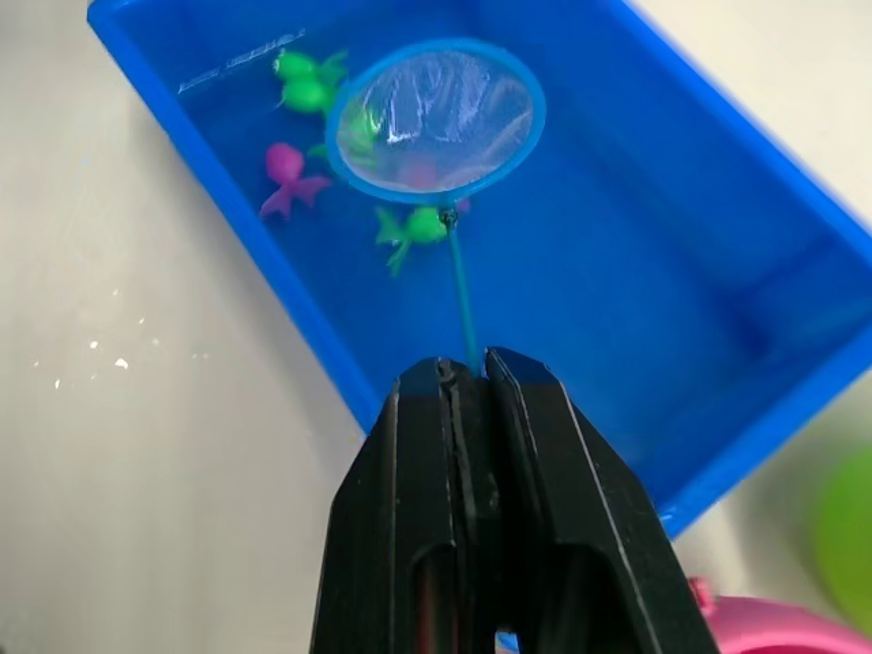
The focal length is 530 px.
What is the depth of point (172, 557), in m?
0.222
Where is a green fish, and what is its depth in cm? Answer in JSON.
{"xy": [292, 64], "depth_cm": 25.5}
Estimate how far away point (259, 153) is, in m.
0.252
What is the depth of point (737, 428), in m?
0.168
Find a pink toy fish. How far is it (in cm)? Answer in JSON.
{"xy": [286, 162], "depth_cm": 24.0}
